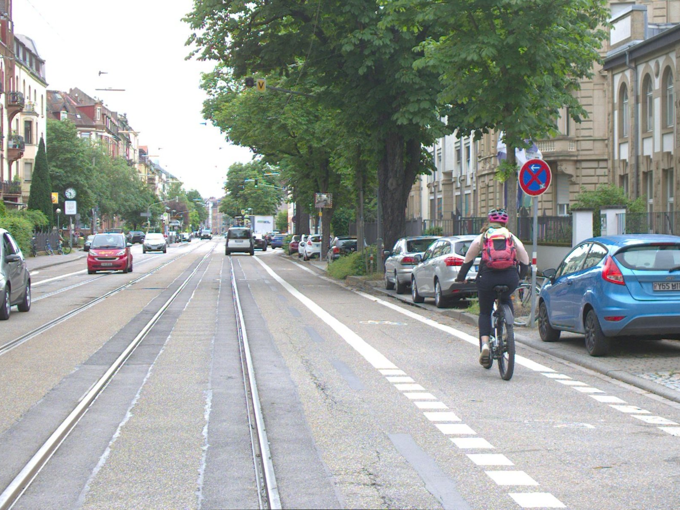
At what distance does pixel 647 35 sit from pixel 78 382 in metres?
42.9

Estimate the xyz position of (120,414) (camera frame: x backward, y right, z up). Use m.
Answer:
(-11.92, -1.80, -1.30)

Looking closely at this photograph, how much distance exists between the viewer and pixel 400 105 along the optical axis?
42.6 metres

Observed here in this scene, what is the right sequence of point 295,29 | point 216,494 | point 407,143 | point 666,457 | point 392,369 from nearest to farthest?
point 216,494, point 666,457, point 392,369, point 407,143, point 295,29

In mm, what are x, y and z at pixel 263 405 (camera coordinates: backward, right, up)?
(-12596, -661, -1295)

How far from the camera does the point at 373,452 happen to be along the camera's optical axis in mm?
10057

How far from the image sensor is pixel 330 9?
4622 centimetres

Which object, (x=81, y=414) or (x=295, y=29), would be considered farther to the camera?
(x=295, y=29)

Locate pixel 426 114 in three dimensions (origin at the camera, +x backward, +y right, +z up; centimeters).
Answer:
(-3885, 232, 372)

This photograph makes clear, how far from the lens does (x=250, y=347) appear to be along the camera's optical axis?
1866 cm

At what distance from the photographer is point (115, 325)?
22.4 metres

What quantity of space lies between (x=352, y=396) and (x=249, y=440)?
284cm

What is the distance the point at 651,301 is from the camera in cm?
1721

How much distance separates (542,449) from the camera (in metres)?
10.3

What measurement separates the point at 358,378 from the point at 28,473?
6.29 meters

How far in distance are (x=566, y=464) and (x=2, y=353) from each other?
32.2 feet

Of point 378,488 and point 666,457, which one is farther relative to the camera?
point 666,457

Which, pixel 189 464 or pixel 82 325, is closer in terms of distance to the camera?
pixel 189 464

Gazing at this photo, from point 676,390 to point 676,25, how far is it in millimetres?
46234

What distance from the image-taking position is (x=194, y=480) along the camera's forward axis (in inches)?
348

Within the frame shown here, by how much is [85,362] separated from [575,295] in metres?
6.50

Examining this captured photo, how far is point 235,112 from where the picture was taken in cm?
7729

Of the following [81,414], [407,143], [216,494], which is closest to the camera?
[216,494]
